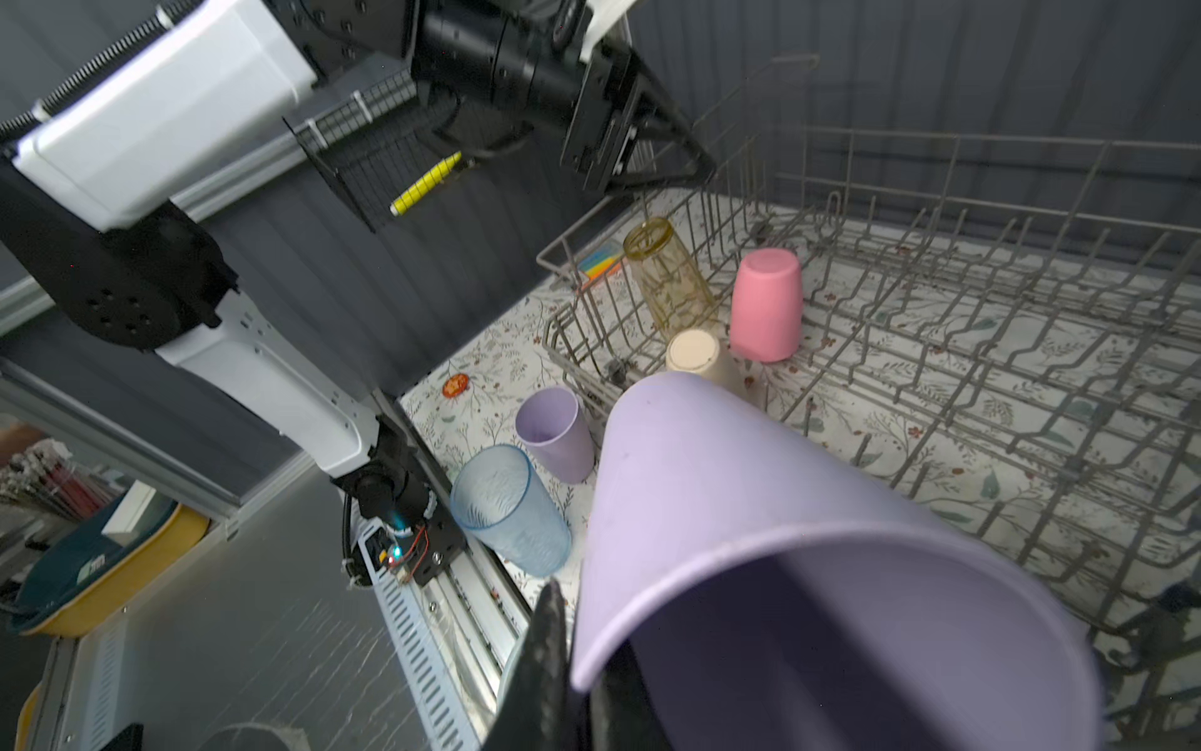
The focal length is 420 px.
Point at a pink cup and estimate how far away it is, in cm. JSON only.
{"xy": [769, 293], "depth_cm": 44.4}
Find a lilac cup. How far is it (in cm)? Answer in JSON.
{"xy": [565, 442], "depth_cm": 45.4}
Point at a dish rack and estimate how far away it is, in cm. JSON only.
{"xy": [994, 368], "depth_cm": 44.7}
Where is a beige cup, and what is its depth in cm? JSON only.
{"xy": [698, 353], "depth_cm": 40.4}
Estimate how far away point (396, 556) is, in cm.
53.7
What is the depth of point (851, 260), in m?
0.62
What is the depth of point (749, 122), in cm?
74.3
